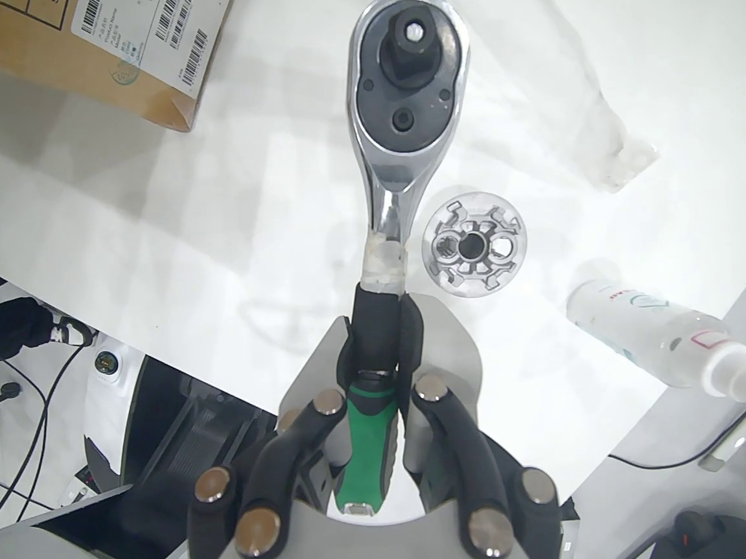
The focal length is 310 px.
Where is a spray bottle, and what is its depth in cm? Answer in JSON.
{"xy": [657, 340], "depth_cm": 15.3}
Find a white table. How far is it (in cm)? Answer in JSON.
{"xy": [177, 220], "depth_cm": 24.4}
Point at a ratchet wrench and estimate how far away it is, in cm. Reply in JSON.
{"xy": [407, 100], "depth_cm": 8.9}
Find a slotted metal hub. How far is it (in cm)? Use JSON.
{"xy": [476, 251], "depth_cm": 17.9}
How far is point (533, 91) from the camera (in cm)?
19.8
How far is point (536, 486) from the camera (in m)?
0.067
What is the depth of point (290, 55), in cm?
20.3
